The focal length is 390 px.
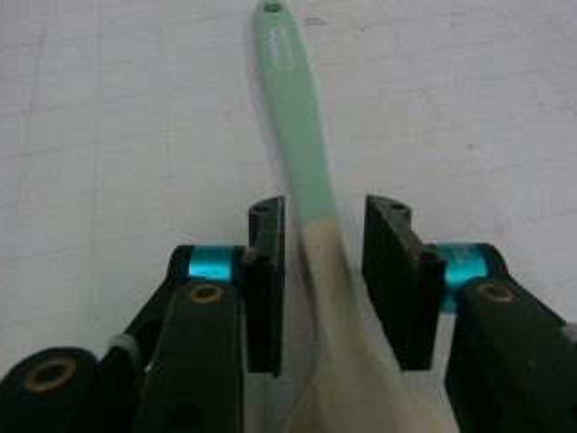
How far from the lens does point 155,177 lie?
0.124 meters

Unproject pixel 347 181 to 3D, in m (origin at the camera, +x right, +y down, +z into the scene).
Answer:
(0.018, -0.011, 0.123)

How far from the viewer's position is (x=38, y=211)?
119 millimetres

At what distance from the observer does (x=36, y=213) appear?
119 millimetres

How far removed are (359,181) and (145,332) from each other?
0.078 meters

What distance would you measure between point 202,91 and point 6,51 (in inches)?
3.40

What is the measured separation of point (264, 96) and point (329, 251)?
6.8cm

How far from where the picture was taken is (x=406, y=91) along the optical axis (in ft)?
0.467

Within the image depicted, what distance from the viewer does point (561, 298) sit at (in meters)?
0.104

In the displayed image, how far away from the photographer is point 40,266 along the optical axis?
0.362 feet

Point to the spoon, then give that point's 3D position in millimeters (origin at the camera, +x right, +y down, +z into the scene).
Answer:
[312, 224], at (7, 2, 112)

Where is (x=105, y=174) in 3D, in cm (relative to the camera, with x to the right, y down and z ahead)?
(-5.9, -1.4, 12.5)

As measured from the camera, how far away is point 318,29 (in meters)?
0.160

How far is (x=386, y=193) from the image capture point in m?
0.120

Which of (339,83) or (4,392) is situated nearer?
(4,392)

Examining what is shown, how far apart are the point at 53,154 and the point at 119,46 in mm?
56

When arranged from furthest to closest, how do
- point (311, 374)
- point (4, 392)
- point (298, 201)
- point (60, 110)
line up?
point (60, 110)
point (298, 201)
point (311, 374)
point (4, 392)

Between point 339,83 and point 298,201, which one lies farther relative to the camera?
point 339,83
